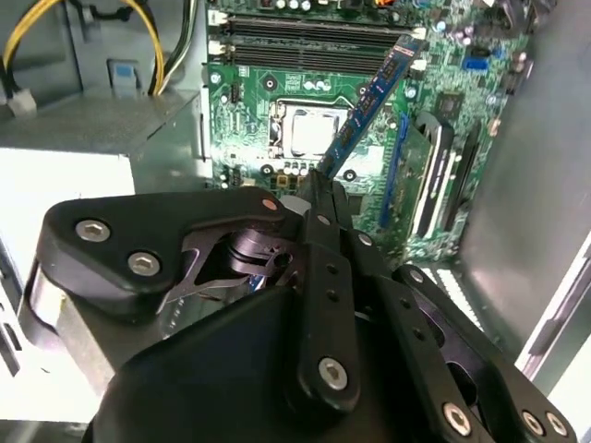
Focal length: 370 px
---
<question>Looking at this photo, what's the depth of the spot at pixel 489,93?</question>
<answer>around 29.3 cm</answer>
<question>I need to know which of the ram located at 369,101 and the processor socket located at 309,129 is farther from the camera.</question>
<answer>the processor socket</answer>
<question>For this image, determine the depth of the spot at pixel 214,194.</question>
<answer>around 10.8 cm</answer>
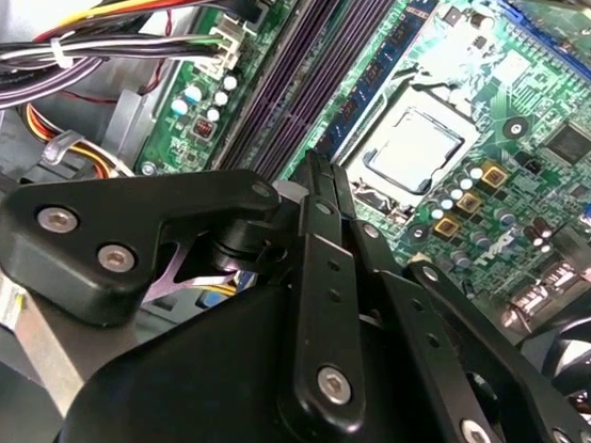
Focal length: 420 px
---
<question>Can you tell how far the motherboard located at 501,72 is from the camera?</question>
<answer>around 19.5 cm</answer>
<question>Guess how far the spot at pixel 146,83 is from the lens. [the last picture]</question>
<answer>around 21.1 cm</answer>
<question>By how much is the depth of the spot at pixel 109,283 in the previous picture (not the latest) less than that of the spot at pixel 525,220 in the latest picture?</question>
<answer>17.2 cm</answer>
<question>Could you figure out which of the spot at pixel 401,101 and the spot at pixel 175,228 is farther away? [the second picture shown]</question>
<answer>the spot at pixel 401,101</answer>
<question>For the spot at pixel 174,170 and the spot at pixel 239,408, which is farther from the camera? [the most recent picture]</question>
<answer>the spot at pixel 174,170</answer>
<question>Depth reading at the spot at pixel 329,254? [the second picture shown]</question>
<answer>around 10.0 cm</answer>
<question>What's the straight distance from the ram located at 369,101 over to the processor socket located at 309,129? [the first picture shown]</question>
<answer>around 13.7 cm</answer>
